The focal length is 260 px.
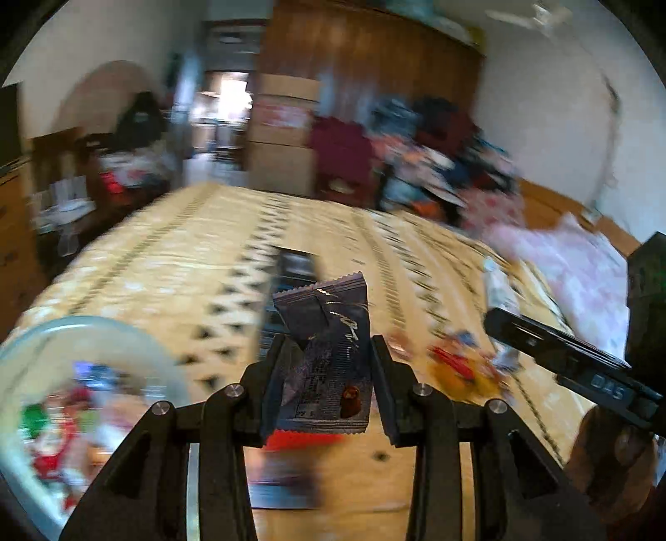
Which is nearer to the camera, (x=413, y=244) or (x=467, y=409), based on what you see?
(x=467, y=409)

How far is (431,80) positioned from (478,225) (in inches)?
55.06

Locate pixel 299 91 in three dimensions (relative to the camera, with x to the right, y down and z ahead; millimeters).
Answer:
(-215, -1217, 1348)

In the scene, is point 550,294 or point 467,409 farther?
point 550,294

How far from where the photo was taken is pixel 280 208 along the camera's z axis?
107.0cm

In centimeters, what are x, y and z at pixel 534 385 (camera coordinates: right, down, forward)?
(51.7, 27.7, 45.7)

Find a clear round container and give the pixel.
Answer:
(74, 332)

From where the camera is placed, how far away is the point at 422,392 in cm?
7.6

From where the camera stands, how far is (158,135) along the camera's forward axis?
139.3cm

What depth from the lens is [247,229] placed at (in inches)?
32.70

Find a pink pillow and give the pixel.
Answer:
(582, 275)

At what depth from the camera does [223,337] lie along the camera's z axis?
432 mm

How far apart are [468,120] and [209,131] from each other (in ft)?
15.11

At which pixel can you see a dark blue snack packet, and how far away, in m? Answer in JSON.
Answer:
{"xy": [329, 353], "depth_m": 0.117}

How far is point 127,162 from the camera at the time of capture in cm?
119.4

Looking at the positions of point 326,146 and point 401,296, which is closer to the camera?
point 401,296

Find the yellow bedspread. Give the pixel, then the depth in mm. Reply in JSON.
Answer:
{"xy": [166, 258], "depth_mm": 571}

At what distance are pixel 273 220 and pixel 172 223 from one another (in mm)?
378

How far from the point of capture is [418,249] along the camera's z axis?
1.03 meters

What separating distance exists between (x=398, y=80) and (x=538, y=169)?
1286 millimetres

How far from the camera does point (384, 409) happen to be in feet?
0.26

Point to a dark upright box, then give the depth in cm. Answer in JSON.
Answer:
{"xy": [296, 270], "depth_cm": 35.4}
